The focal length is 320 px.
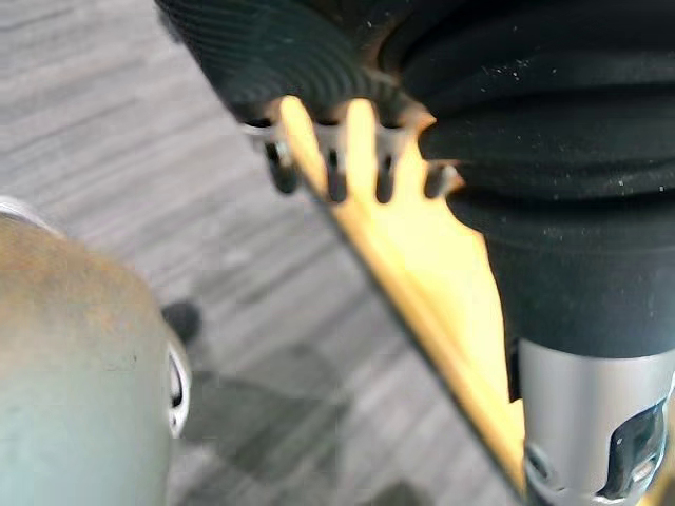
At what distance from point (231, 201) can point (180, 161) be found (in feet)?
0.323

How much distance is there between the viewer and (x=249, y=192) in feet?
1.784

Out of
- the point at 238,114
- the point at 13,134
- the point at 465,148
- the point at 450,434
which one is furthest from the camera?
the point at 450,434

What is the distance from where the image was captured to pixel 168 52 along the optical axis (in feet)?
1.767

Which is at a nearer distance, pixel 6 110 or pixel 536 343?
pixel 536 343

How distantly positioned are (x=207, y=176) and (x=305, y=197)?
0.540 feet

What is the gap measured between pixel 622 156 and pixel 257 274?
0.516m

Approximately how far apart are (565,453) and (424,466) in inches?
23.71

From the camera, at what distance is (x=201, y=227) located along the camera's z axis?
1.669 ft

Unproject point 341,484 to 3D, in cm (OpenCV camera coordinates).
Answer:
(-1.1, 36.1, 51.7)

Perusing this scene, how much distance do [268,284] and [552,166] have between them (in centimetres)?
50.7

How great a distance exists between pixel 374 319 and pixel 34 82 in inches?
25.43

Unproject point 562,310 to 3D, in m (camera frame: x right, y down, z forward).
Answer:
(0.044, 0.010, 0.066)

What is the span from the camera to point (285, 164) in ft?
0.486

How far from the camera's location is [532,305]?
2.77 inches

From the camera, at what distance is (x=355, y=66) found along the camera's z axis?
7.8 cm

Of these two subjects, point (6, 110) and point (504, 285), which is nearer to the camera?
point (504, 285)

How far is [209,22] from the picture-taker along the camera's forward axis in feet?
0.228

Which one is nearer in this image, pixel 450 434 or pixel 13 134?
pixel 13 134

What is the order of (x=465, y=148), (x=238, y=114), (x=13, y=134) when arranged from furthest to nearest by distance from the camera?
1. (x=13, y=134)
2. (x=238, y=114)
3. (x=465, y=148)

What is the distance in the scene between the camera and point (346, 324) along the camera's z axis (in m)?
0.563

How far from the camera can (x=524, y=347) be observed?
0.257ft

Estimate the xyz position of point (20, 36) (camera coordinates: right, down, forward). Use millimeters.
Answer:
(-497, -341, 468)
